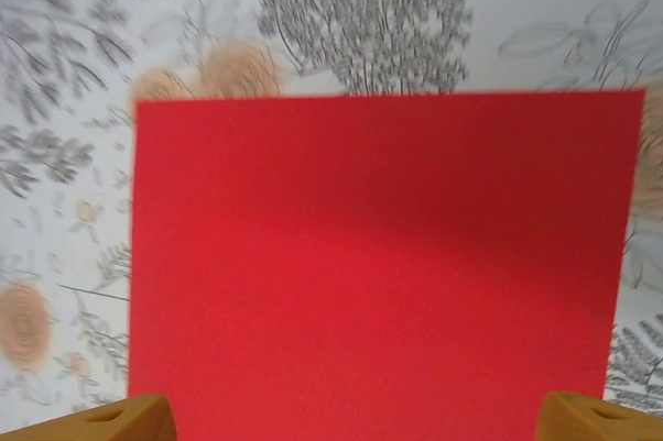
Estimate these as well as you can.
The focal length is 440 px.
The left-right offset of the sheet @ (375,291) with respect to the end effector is 0.7 cm to the right.
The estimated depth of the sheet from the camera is 15.8 cm.
